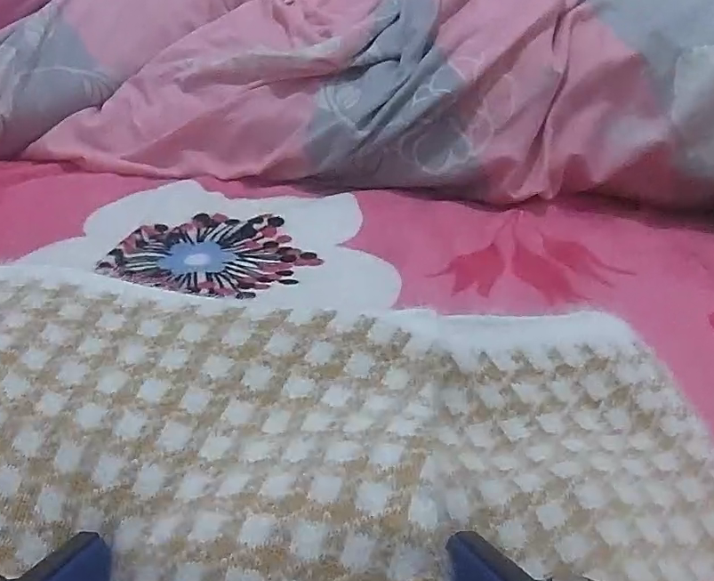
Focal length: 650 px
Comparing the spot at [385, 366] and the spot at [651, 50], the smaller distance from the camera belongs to the spot at [385, 366].
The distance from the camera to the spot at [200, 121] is 51 centimetres.
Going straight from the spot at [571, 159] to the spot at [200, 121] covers 29 centimetres.
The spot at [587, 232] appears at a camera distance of 47 centimetres.
